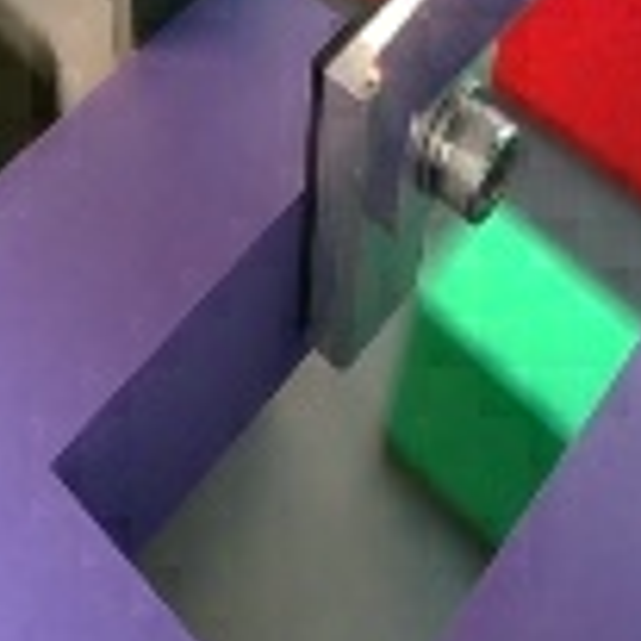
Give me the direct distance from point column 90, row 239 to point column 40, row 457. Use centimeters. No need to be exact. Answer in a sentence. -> In the real scene, point column 90, row 239 and point column 40, row 457 are separated by 3 centimeters, point to point.
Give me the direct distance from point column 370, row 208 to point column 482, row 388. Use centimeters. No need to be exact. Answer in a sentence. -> In the real scene, point column 370, row 208 and point column 482, row 388 are separated by 10 centimeters, point to point.
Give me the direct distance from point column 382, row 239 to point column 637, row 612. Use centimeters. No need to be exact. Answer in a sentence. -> In the real scene, point column 382, row 239 and point column 637, row 612 are separated by 5 centimeters, point to point.
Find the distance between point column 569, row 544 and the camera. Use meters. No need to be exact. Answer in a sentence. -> Measured from the camera, point column 569, row 544 is 0.11 meters away.
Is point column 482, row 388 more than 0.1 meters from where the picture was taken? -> yes
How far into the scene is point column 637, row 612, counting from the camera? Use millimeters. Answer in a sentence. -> Measured from the camera, point column 637, row 612 is 112 millimeters away.
